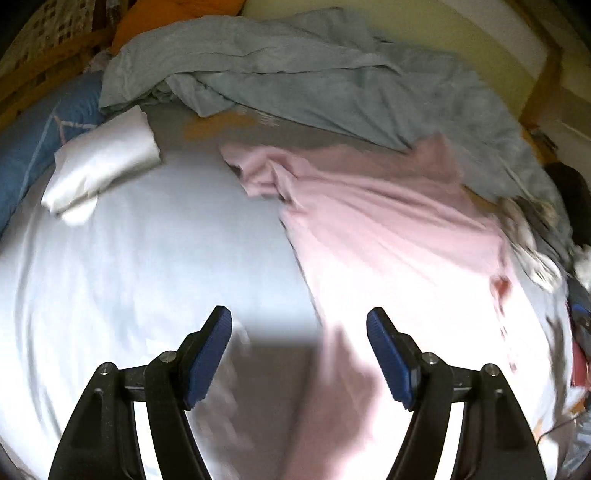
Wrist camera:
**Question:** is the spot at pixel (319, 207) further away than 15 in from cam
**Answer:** nope

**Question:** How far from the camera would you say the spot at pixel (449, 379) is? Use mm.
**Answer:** Somewhere near 55 mm.

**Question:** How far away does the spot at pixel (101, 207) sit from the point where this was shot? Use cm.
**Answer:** Around 21.0 cm.

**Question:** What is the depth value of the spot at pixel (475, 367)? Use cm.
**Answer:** 18.0 cm.

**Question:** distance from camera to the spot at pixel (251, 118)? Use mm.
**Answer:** Maybe 400 mm.

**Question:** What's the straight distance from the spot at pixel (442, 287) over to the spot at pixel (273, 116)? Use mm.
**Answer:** Estimated: 422 mm.

